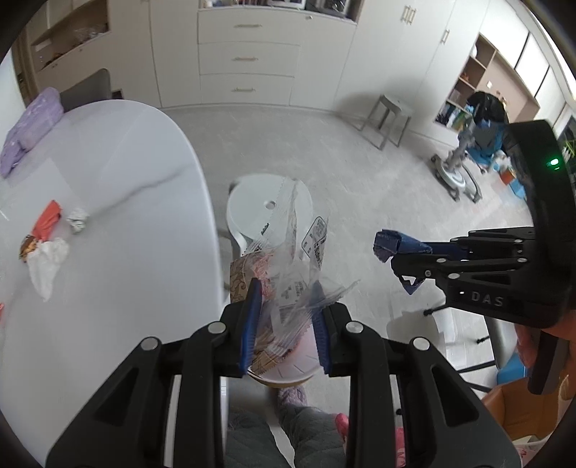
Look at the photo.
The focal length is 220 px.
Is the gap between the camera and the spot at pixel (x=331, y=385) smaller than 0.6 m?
nope

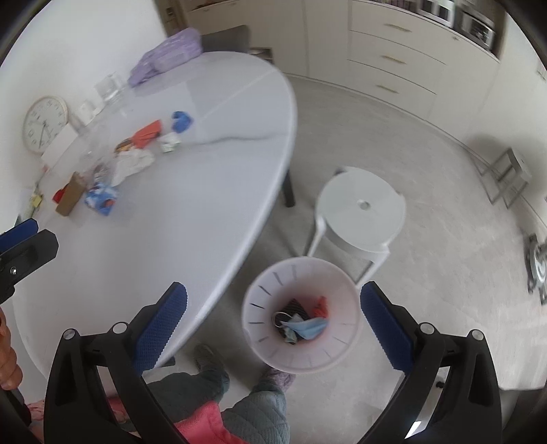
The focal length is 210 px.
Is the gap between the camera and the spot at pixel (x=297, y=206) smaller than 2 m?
yep

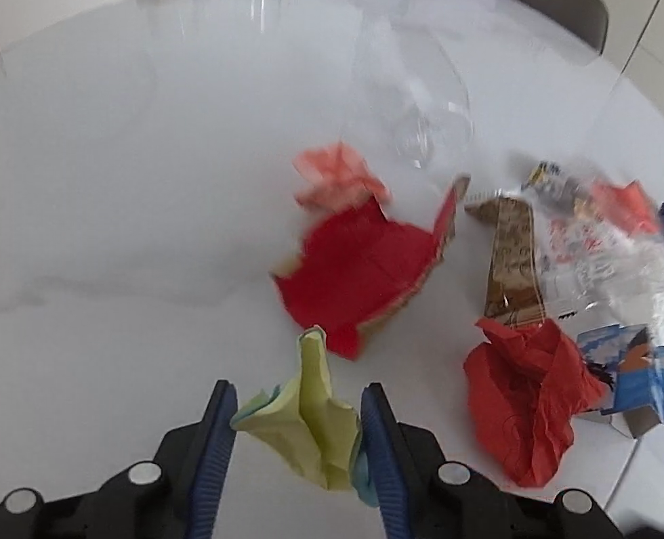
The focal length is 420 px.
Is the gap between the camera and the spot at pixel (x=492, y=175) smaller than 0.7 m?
yep

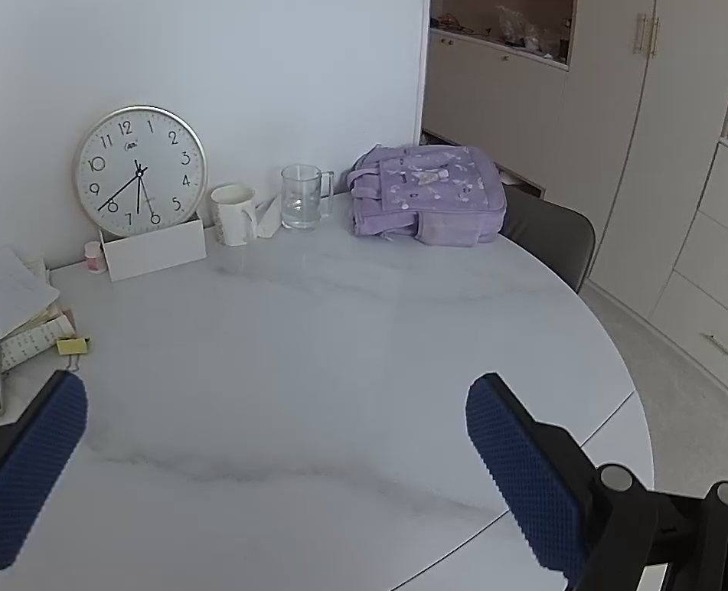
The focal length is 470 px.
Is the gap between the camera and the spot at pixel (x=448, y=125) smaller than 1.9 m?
nope

